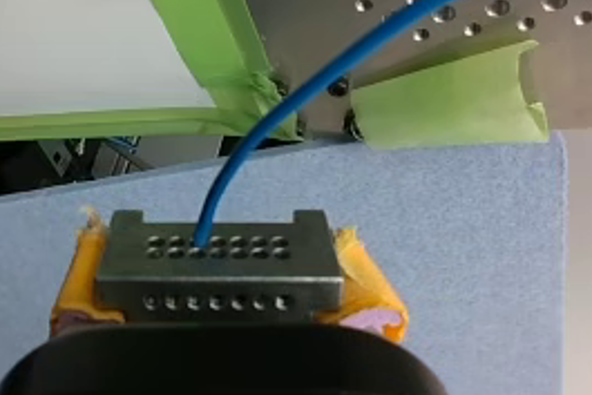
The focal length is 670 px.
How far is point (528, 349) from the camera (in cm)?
46.2
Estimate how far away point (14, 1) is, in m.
0.335
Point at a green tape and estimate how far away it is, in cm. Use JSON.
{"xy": [452, 103], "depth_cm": 30.0}
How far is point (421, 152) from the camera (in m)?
0.352
